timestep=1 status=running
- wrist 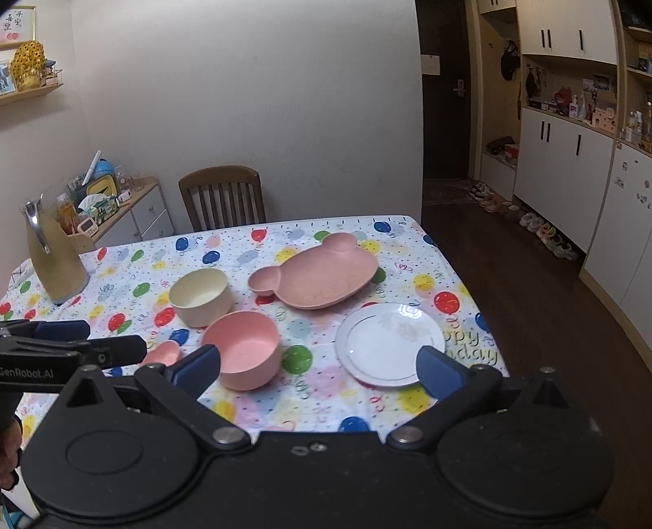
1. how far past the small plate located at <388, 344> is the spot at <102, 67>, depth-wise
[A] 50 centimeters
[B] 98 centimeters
A
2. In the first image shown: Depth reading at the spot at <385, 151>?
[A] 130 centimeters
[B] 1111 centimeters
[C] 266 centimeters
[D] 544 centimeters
A
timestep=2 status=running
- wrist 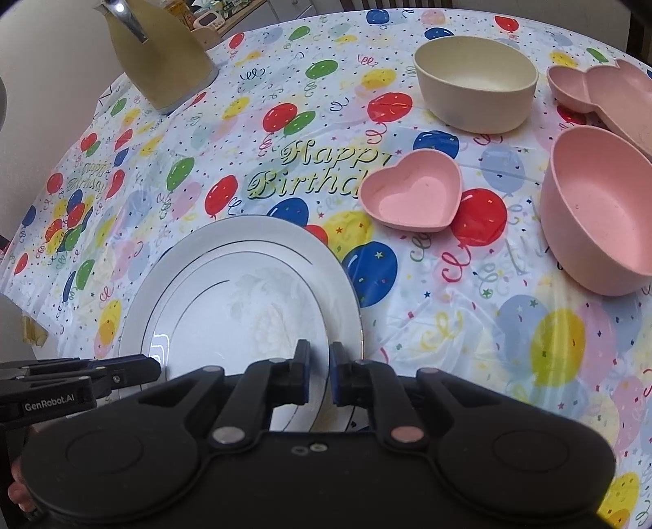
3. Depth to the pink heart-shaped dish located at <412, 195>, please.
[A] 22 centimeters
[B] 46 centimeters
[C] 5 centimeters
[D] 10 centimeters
A
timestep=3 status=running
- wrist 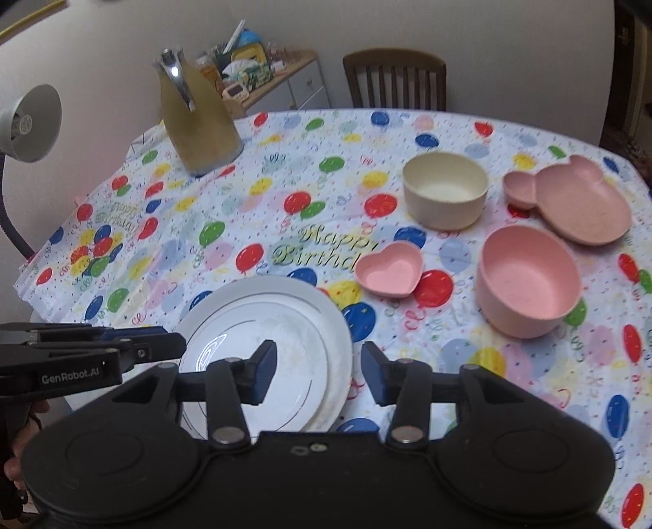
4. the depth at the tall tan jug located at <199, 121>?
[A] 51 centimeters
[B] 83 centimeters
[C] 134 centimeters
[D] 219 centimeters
A
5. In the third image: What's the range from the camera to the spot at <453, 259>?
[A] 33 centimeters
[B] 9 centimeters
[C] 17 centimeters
A
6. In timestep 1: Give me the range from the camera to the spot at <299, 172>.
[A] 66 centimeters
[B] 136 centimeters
B
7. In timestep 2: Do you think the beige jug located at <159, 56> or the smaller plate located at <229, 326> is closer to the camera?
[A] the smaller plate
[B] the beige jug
A
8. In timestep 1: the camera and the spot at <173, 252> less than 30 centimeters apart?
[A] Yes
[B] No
B
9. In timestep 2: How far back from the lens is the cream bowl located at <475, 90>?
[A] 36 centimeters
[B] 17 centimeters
B
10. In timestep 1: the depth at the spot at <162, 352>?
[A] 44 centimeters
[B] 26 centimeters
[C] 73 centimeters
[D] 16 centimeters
A
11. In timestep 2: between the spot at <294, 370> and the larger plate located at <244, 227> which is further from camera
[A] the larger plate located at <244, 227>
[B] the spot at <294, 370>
A
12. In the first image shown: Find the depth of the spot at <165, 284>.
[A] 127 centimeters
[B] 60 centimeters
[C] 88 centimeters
B
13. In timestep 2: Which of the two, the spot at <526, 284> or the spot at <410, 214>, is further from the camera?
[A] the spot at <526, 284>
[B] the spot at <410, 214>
B
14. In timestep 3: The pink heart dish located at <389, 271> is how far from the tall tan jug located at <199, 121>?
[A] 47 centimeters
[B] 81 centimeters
A
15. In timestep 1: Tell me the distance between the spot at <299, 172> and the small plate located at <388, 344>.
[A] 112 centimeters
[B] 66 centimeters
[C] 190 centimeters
A
